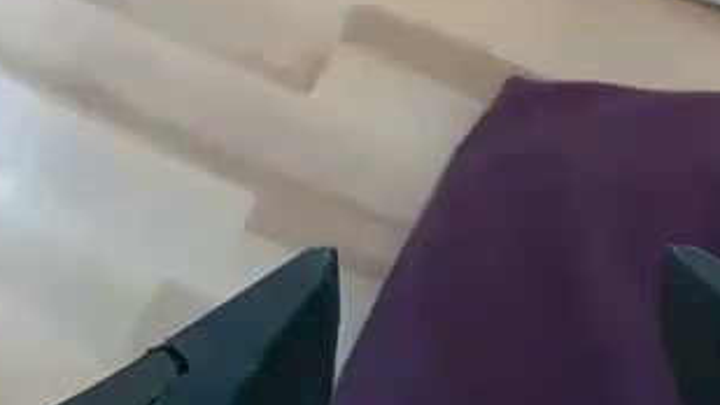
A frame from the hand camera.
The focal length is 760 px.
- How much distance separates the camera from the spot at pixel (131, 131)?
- Depth: 31.4 cm.
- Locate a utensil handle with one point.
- No utensil handle in view, so I can't say.
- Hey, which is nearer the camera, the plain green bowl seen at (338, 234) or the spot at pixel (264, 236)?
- I don't see the plain green bowl anywhere in the frame.
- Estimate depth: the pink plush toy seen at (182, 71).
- I don't see any pink plush toy in this image.
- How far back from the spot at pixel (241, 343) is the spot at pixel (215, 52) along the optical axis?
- It's 23.7 cm deeper.
